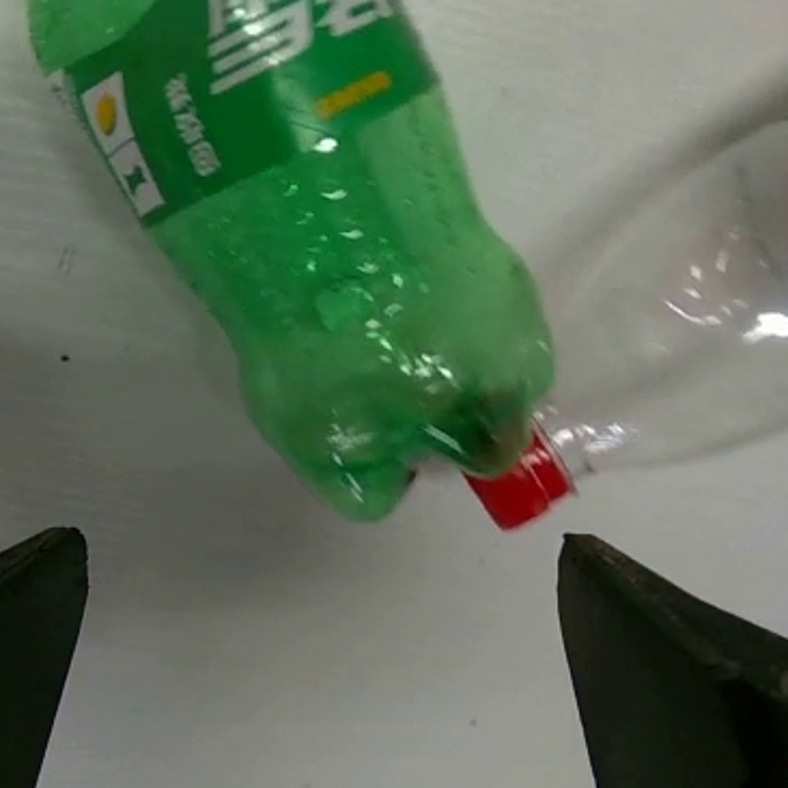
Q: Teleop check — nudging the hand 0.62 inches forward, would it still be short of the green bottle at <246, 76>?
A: yes
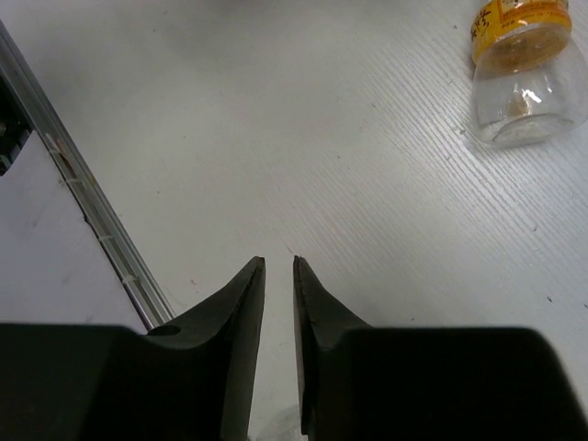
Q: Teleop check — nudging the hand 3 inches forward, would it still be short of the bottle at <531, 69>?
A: yes
